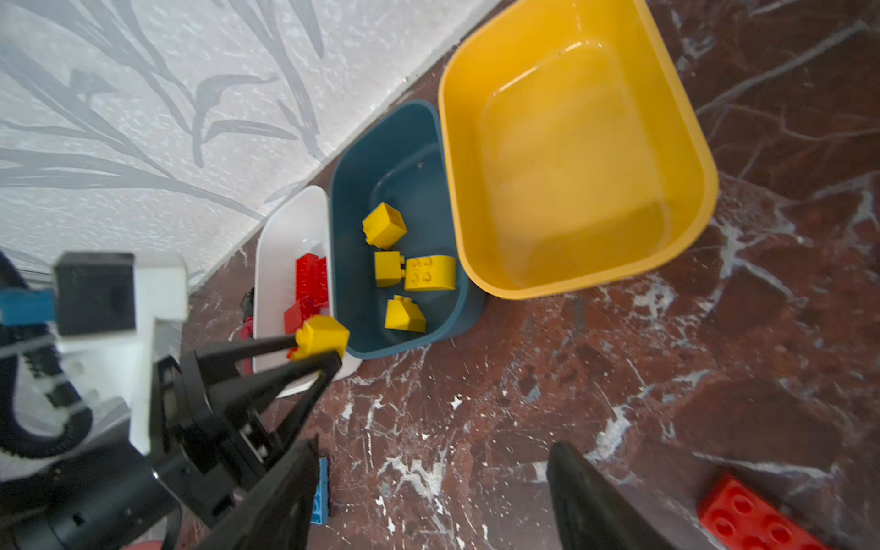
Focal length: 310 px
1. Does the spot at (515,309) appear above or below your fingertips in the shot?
above
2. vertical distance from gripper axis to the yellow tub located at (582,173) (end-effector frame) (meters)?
up: 0.041 metres
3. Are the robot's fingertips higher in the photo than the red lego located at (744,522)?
yes
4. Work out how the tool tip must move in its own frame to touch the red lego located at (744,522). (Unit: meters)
right: 0.179 metres, then down: 0.105 metres, then forward: 0.033 metres
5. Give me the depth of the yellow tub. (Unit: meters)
around 0.275 metres
